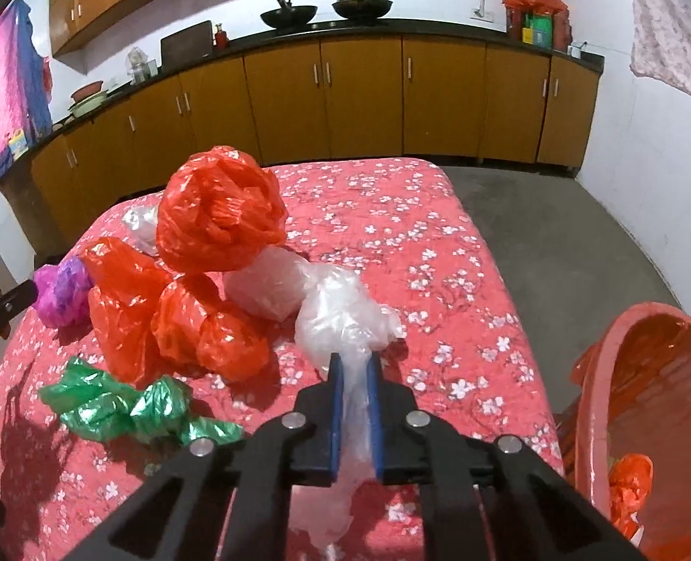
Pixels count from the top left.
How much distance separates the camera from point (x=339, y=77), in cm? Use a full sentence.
Along the camera's viewing axis, point (x=339, y=77) is 117.1 centimetres out.

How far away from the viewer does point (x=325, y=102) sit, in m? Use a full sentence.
The camera sees point (x=325, y=102) at a depth of 1.266 metres.

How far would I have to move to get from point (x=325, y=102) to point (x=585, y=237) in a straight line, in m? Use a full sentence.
Point (x=585, y=237) lies at a distance from point (x=325, y=102) of about 1.355 metres.

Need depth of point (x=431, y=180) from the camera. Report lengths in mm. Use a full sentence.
In camera coordinates, point (x=431, y=180) has a depth of 306 millimetres.

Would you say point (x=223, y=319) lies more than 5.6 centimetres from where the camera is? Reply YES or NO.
YES

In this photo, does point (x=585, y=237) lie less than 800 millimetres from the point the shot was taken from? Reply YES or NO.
NO

